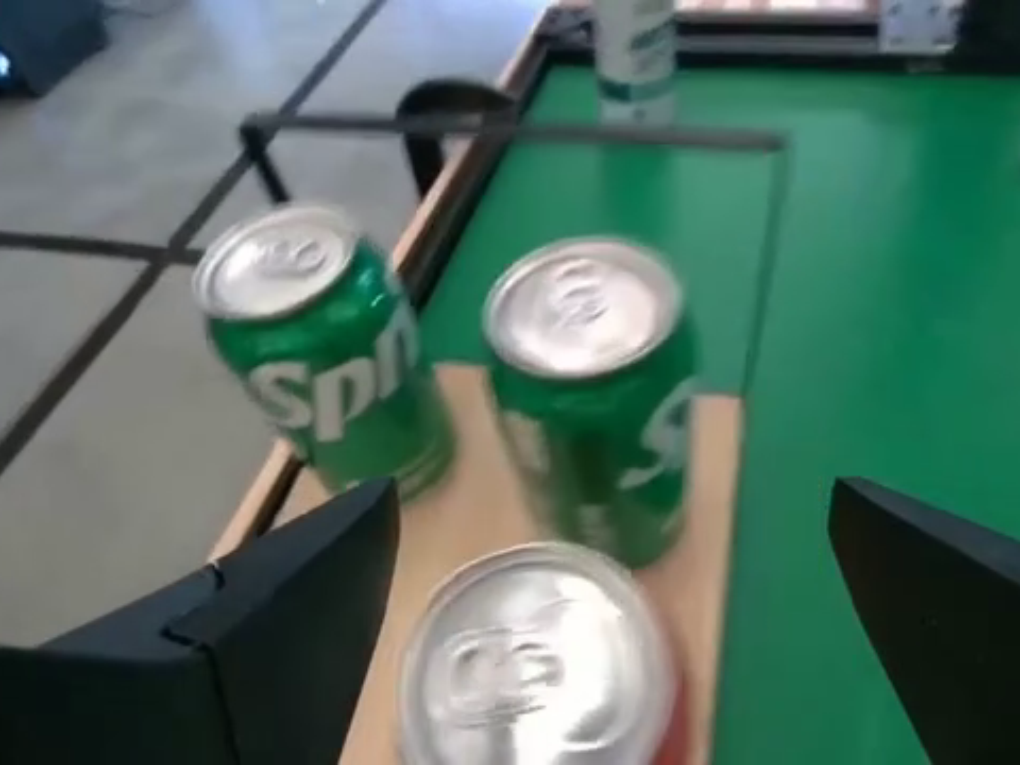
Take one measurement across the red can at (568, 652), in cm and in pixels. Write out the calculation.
True size ≈ 5.5 cm
Endpoints: (404, 652), (670, 652)
Apparent size = 670 - 404 = 266 px
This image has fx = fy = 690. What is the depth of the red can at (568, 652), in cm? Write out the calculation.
Distance from the camera = focal length * true size / apparent size = 690 * 5.5 / 266 = 14.3 cm
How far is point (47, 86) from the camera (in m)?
2.615
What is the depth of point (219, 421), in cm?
143.2
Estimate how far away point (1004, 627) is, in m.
0.071
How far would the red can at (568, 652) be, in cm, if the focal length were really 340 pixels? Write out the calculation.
Distance from the camera = focal length * true size / apparent size = 340 * 5.5 / 266 = 7.0 cm
